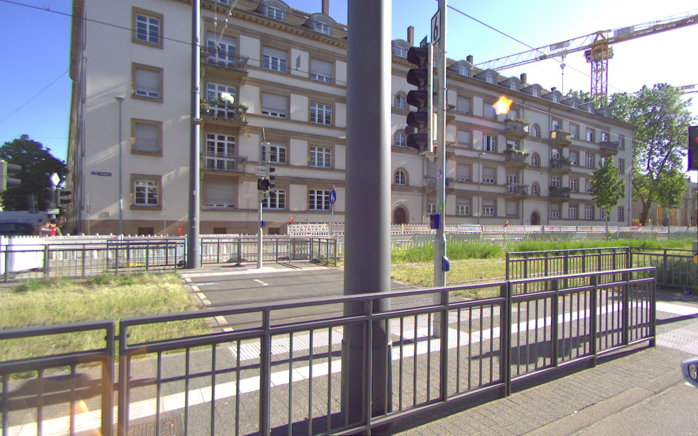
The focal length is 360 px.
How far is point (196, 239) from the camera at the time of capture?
1422cm

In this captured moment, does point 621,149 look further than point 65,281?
Yes

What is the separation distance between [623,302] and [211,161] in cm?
2168

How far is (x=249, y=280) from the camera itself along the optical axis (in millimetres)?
9030

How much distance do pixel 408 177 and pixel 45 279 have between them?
1035 inches

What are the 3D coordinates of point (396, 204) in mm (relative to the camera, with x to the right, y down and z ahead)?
(3820, -1320, 30665)

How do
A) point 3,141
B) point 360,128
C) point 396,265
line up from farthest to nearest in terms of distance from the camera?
point 3,141 → point 396,265 → point 360,128

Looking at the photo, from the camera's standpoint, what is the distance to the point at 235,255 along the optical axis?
508 inches

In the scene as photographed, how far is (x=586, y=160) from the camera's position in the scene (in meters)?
45.9

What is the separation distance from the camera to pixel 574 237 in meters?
20.4

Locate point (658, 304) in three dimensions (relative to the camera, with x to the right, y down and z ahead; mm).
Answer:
(5628, 1479, 6566)

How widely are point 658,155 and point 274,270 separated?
65.3 metres

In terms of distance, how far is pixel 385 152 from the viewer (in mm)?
2557

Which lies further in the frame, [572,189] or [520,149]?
[572,189]

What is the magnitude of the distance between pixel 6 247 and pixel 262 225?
1526 centimetres

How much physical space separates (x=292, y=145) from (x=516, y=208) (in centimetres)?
2583

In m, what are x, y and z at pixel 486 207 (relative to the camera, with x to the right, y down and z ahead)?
(13.89, -1.30, 36.94)

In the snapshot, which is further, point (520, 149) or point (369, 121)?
point (520, 149)

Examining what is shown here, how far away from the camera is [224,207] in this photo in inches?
930

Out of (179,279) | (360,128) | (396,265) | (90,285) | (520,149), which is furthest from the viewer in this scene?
(520,149)

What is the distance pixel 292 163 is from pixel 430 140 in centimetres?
2191

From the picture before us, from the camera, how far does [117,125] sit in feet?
67.6

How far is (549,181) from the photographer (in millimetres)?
42059
